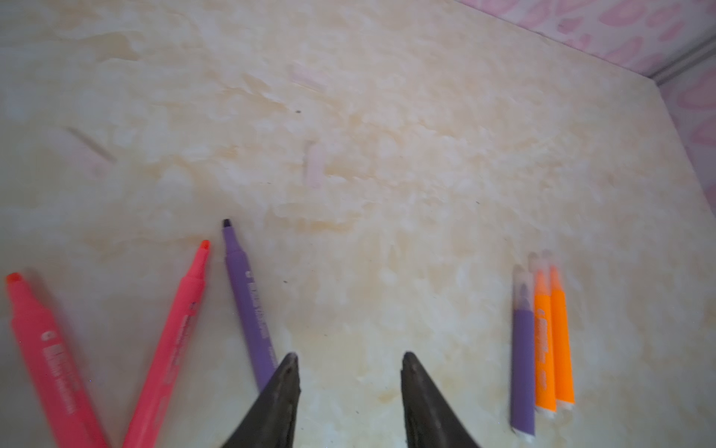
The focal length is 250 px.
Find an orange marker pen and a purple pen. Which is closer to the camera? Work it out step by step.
Orange marker pen: pixel (153, 403), depth ≈ 14.3 cm
Purple pen: pixel (244, 290), depth ≈ 17.3 cm
Compare the depths: 14.3 < 17.3
Closer to the camera: orange marker pen
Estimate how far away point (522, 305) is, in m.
0.250
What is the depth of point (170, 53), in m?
0.222
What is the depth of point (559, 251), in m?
0.290
